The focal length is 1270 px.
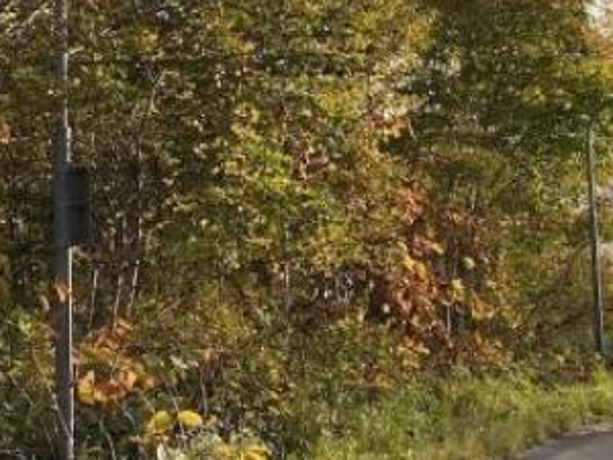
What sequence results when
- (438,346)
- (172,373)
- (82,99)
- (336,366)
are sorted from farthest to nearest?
(438,346) > (336,366) > (172,373) > (82,99)

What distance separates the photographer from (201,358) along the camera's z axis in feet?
45.1

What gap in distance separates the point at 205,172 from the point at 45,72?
215cm

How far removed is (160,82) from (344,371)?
5381 mm

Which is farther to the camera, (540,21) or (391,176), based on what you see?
(540,21)

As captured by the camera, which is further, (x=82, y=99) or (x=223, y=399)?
(x=223, y=399)

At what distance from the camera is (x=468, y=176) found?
21463 mm

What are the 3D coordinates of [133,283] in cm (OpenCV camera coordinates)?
(-190, 58, 1449)

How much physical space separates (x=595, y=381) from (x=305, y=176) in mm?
10116

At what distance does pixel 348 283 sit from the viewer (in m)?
17.9

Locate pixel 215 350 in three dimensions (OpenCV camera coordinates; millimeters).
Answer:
(-953, 1283, 13872)

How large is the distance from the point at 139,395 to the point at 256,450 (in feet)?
4.54

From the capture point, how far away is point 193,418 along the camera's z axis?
38.2ft

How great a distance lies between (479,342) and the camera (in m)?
20.9

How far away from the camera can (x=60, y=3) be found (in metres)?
10.3

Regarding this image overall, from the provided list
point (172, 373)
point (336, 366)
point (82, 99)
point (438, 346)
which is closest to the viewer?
point (82, 99)

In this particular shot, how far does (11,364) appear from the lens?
12344 millimetres

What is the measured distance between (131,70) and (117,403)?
3272 mm

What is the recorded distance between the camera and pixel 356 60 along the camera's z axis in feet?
41.6

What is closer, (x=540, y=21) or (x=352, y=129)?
(x=352, y=129)

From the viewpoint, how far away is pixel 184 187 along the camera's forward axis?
1257 centimetres

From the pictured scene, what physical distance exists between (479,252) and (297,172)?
25.3 ft

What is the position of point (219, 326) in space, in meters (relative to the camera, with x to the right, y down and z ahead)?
(-0.93, 1.04, 14.15)
